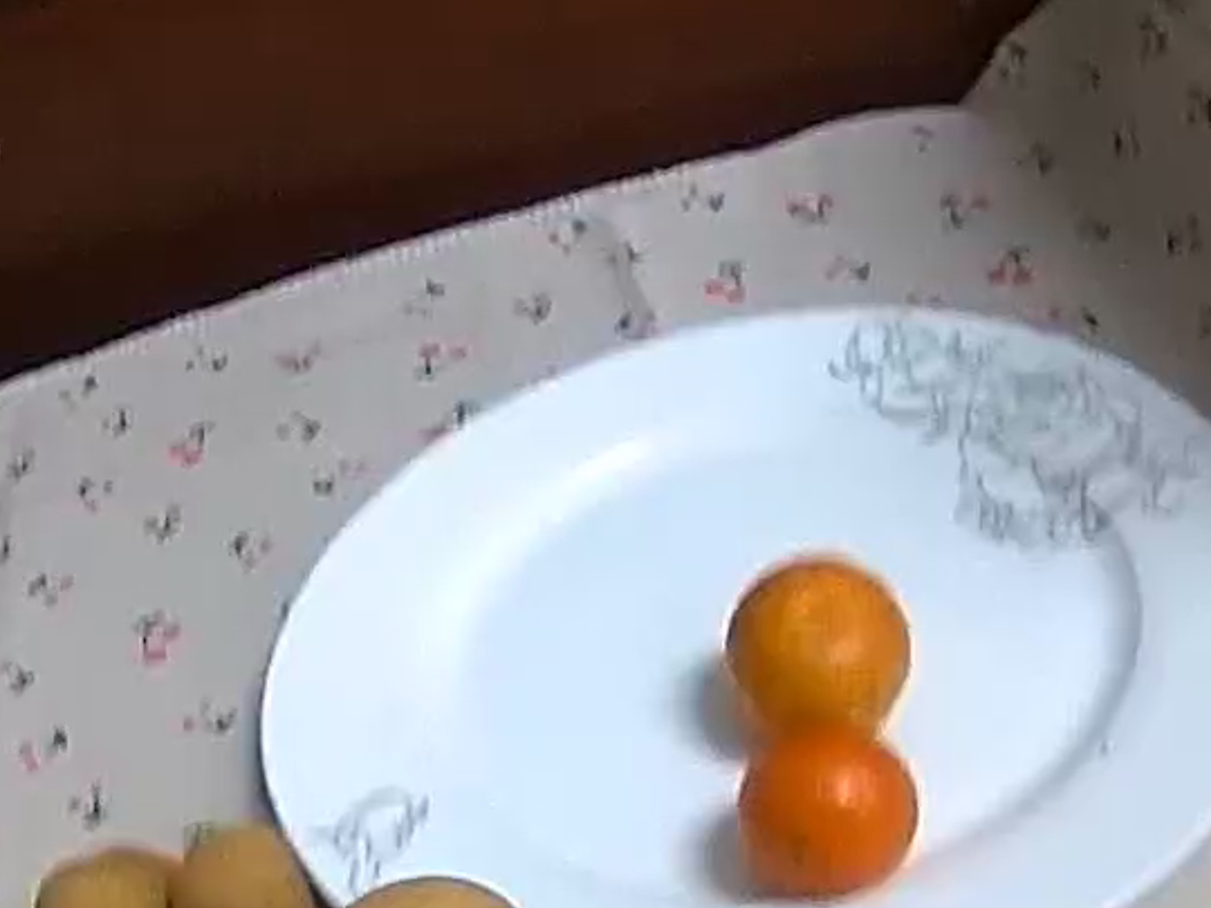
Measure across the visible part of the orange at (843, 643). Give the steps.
Physical size ≈ 3.3 cm
Opposite edges: (725, 649), (909, 641)
Size in the image = sqrt((909 - 725)^2 + (649 - 641)^2) = 184 px
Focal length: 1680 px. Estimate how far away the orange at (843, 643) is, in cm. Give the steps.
Depth = focal length * physical size / size in the image = 1680 * 3.3 / 184 = 30.1 cm
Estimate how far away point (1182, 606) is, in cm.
29.2
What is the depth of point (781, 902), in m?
0.274
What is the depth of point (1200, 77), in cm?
38.2
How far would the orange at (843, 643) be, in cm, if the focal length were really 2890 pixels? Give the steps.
Depth = focal length * physical size / size in the image = 2890 * 3.3 / 184 = 51.8 cm
